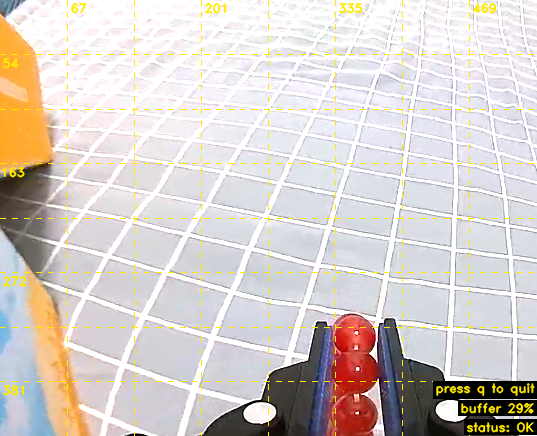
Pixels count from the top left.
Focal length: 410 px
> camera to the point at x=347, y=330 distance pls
11.8 cm
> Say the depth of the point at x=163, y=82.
47.3 cm
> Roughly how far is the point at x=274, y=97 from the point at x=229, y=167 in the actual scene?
12.7 cm
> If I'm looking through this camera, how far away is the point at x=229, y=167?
36.1 cm
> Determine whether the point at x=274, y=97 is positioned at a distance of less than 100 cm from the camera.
yes
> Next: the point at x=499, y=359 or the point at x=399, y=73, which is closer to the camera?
the point at x=499, y=359
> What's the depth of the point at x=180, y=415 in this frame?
21.6 cm
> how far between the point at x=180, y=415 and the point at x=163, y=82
38.5 cm
